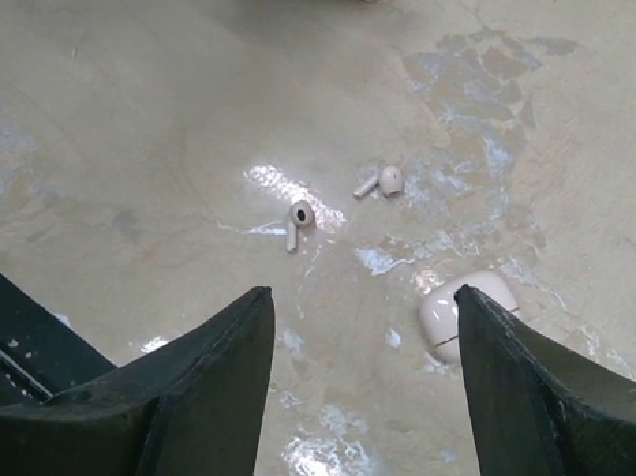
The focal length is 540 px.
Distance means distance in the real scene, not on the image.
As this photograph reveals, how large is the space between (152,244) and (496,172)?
220mm

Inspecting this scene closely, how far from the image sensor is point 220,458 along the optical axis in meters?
0.099

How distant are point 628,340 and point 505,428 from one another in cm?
24.7

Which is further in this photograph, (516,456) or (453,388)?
(453,388)

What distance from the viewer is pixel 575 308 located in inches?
11.84

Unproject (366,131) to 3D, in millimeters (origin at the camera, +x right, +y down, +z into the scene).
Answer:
(32, -69, 346)

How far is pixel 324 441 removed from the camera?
0.304 m

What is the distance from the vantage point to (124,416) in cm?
6.3

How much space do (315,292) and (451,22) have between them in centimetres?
20.4

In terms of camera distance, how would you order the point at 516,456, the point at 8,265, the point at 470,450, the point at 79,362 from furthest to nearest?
the point at 8,265 → the point at 79,362 → the point at 470,450 → the point at 516,456

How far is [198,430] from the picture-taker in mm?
86

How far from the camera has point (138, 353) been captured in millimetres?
331

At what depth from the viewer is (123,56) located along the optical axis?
0.385 meters

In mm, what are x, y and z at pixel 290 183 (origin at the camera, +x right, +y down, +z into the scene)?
(-17, -35, 344)

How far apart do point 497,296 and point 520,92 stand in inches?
5.46

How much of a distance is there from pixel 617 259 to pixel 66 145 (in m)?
0.360

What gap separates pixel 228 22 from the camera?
0.380m

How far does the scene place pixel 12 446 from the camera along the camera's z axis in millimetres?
48

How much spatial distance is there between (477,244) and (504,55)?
0.132 m

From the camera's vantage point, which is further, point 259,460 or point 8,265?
point 8,265

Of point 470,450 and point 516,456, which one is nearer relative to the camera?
point 516,456

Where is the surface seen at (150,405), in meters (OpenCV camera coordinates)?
(-0.022, 0.022, 0.072)

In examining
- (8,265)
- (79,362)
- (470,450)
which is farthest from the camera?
(8,265)
